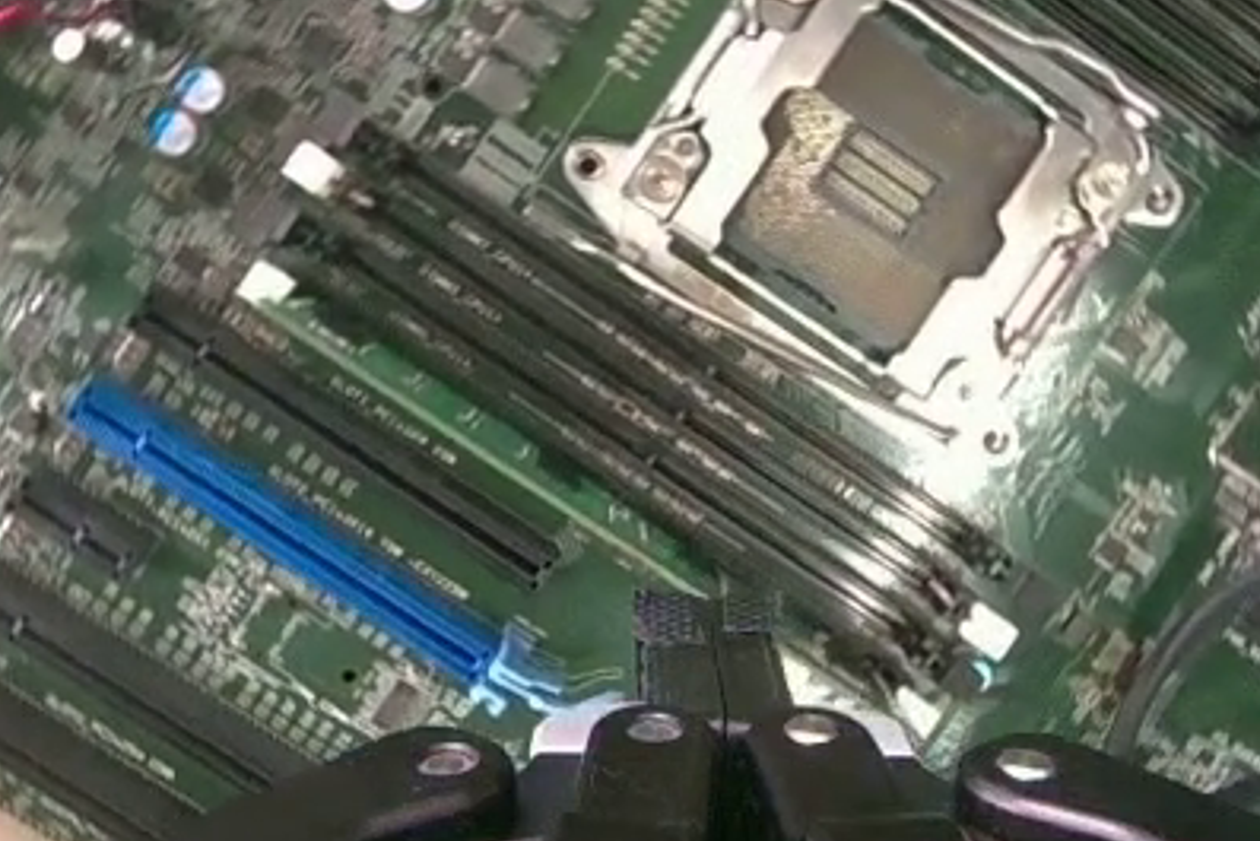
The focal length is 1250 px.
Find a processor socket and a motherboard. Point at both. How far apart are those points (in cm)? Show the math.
Processor socket: pixel (880, 179), depth ~ 23.5 cm
Motherboard: pixel (633, 93), depth ~ 23.5 cm
Difference across the image ~ 4.9 cm
Depth difference = 23.5 - 23.5 = 0.0 cm
Total distance = sqrt(difference across the image**2 + depth difference**2) = sqrt(4.9**2 + 0.0**2) = 4.9 cm
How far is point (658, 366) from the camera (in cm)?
23.7
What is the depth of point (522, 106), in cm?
23.3
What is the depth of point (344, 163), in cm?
21.9
